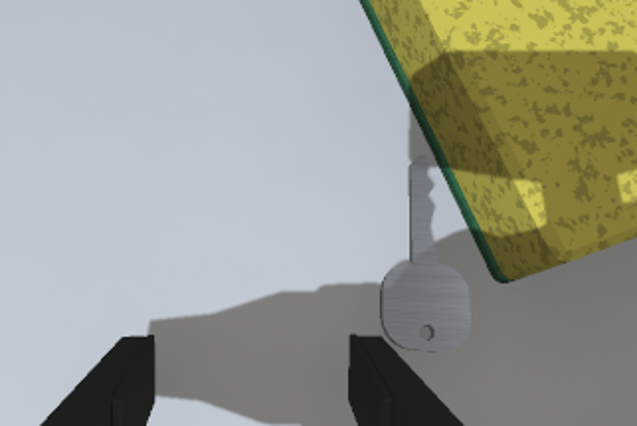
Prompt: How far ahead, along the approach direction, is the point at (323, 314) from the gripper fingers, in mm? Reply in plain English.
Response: Along the gripper's pointing direction, the point at (323, 314) lies ahead of the fingertips by 9 mm.

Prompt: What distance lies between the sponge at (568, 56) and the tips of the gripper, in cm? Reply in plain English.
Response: Right now, the sponge at (568, 56) is 10.6 cm from the gripper tips.

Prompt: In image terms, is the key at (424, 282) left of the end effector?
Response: no

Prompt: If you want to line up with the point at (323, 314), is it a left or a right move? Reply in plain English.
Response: To grasp the point at (323, 314), the jaws have to slide right.

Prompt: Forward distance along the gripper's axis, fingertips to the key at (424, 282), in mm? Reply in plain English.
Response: The gripper's remaining advance to be level with the key at (424, 282) is 8 mm.

